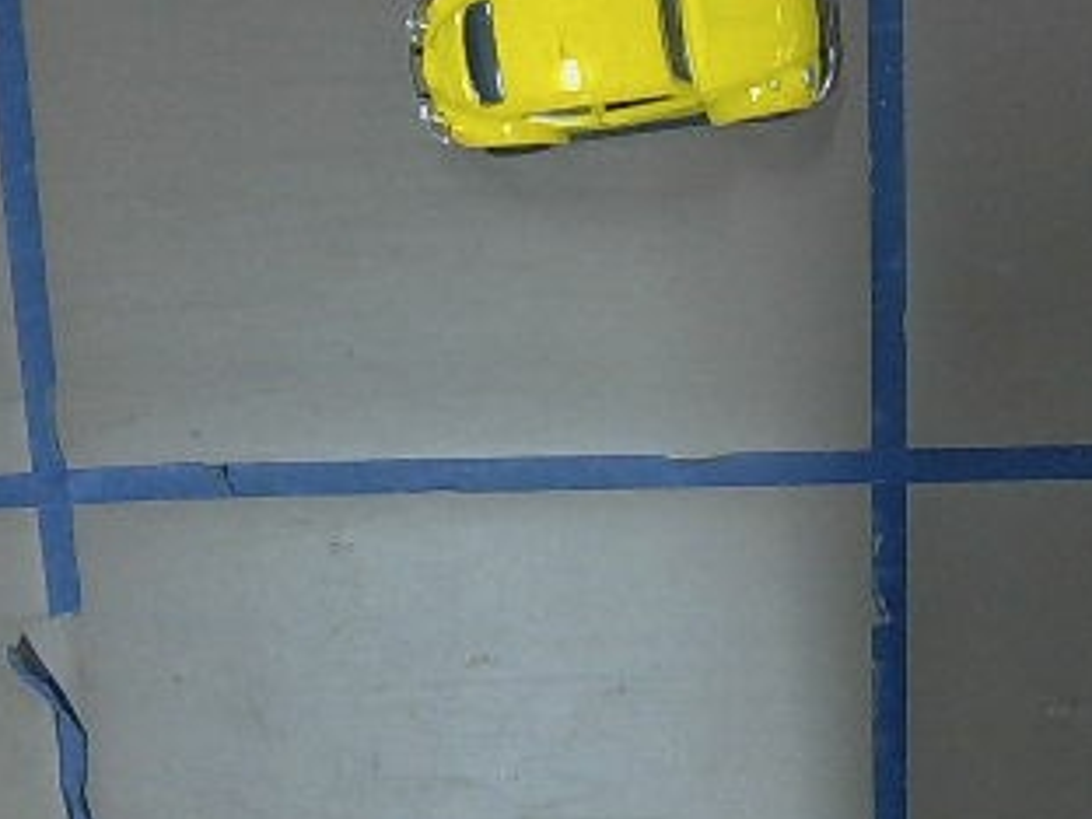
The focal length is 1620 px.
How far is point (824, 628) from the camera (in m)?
0.474
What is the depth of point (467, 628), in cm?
47.4
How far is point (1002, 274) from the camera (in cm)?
45.7
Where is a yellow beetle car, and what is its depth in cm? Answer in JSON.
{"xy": [530, 54], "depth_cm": 41.9}
